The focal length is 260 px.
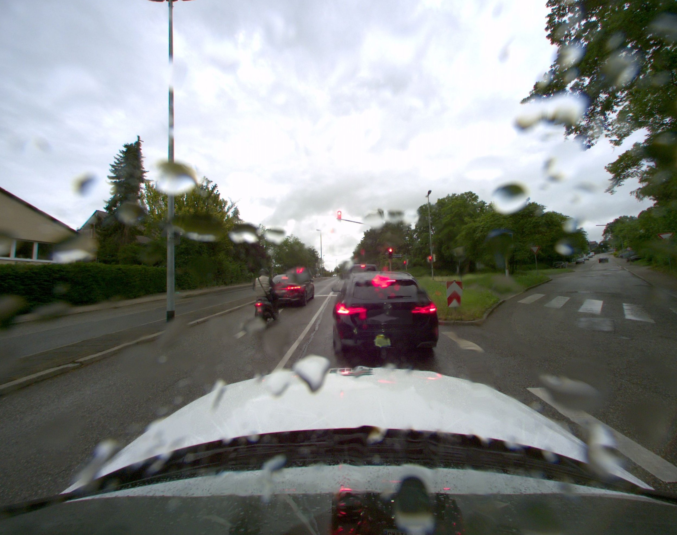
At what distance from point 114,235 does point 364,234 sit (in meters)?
55.8

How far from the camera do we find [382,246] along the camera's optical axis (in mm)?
63225

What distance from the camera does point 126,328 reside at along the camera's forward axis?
7326 mm

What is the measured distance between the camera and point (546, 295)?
1191 centimetres

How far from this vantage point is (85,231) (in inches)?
1218

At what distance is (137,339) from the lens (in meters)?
6.09

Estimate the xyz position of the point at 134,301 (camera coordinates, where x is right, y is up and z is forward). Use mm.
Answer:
(-12419, -2069, 16572)

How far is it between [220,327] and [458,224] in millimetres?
40528

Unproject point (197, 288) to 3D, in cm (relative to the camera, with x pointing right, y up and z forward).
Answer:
(-1354, -202, 2602)

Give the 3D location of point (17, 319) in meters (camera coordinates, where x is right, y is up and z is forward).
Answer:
(-12.84, -2.04, 11.04)

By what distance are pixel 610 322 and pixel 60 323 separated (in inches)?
679

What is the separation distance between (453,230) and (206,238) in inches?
1369

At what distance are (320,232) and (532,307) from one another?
4915cm

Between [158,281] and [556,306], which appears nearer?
[556,306]

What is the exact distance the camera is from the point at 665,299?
9.30 metres

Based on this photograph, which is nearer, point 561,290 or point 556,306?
point 556,306

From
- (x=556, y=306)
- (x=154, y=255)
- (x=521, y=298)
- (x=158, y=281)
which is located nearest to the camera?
(x=556, y=306)

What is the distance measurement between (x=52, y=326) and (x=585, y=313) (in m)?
17.3

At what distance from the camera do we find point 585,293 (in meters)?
11.9

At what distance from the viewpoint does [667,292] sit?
10951 mm

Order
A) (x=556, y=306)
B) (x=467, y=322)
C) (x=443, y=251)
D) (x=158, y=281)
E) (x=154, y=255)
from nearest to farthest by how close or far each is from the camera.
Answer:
1. (x=467, y=322)
2. (x=556, y=306)
3. (x=158, y=281)
4. (x=154, y=255)
5. (x=443, y=251)

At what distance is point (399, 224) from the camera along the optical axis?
58.6 m

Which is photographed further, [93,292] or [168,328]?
[93,292]
